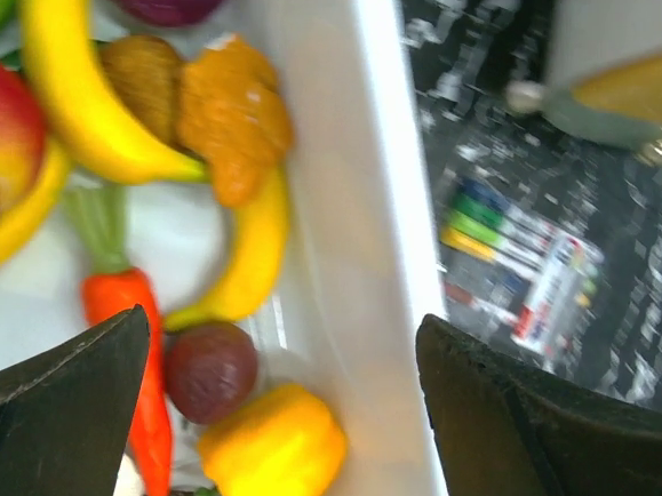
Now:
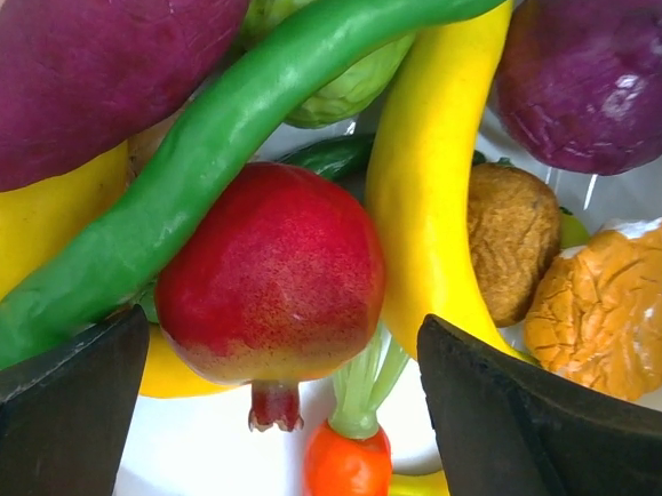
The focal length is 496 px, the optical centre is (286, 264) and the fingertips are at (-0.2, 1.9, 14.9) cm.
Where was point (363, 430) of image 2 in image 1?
[114, 265]
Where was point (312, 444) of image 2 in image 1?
[83, 291]
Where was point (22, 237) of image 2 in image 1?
out of view
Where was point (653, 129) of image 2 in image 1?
out of view
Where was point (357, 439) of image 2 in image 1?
[112, 274]
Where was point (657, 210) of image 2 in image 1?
[235, 29]
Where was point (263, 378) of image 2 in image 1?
out of view
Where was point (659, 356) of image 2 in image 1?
[272, 123]
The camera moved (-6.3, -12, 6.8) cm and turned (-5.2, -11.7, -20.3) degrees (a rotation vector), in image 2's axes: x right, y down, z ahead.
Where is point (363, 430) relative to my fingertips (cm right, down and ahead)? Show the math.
Match in image 1: (114, 265)
Lens distortion: small
With the camera's turn undone = (114, 265) rotated by (5.2, 11.7, 20.3) degrees = (236, 181)
Shift in y = 181 - 430 = -249 px
Pixels from centre = 181 - 264 = -83 px
Depth = (focal length * move down - pixels from centre * move ahead) / shift = (496 * (-12) - (-83) * 6.8) / (-249) = (-5952 - (-564.4)) / (-249) = -5387.6 / (-249) = 21.6 cm
Right of the camera = (x - centre x) * depth / focal length = (363 - 286) * 21.6 / 496 = 3.4 cm
Down from the camera = (y - centre y) * depth / focal length = (430 - 264) * 21.6 / 496 = 7.2 cm
Offset = (right, down, depth) - fingertips = (3.4, 7.2, 21.6) - (-0.2, 1.9, 14.9) = (3.6, 5.3, 6.7) cm
If I closed now, would that point be between the fingertips? no
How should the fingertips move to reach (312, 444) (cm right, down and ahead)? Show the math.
Match in image 1: (83, 291)
Lens distortion: small
With the camera's turn undone = (83, 291) rotated by (5.2, 11.7, 20.3) degrees = (202, 195)
Shift in y = 195 - 444 = -249 px
Pixels from centre = 195 - 264 = -69 px
Depth = (focal length * move down - pixels from centre * move ahead) / shift = (496 * (-12) - (-69) * 6.8) / (-249) = (-5952 - (-469.2)) / (-249) = -5482.8 / (-249) = 22.0 cm
Right of the camera = (x - centre x) * depth / focal length = (312 - 286) * 22.0 / 496 = 1.2 cm
Down from the camera = (y - centre y) * depth / focal length = (444 - 264) * 22.0 / 496 = 8.0 cm
Offset = (right, down, depth) - fingertips = (1.2, 8.0, 22.0) - (-0.2, 1.9, 14.9) = (1.4, 6.1, 7.1) cm
If I closed now, would that point be between the fingertips? no
